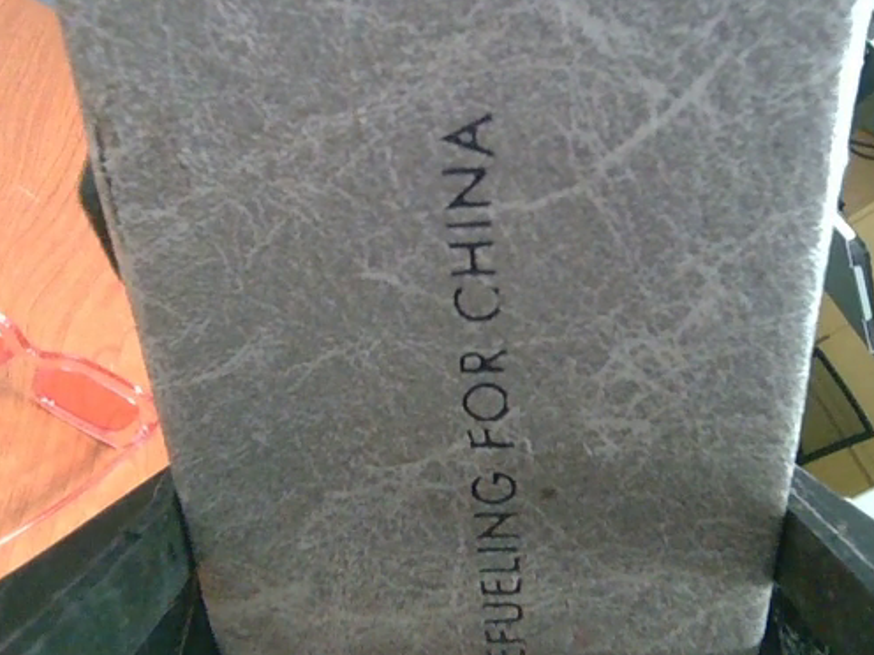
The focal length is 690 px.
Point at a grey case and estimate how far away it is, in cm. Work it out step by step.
Location: (467, 106)
Edges: (117, 237), (829, 237)
Size in the image = 829 - 117 = 712 px
Real size ≈ 6.5 cm
Distance = focal length · real size / size in the image = 690 · 6.5 / 712 = 6.3 cm
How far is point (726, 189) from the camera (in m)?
0.060
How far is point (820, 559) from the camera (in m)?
0.070
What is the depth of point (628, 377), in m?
0.068
